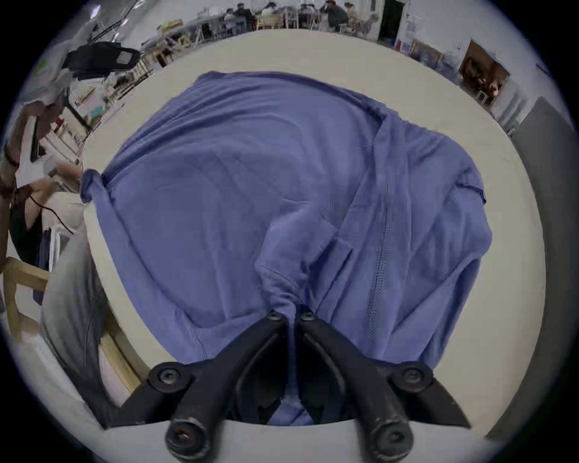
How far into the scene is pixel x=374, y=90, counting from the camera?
21 cm
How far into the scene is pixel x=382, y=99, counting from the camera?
21 cm
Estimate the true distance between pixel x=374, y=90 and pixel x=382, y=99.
3 cm
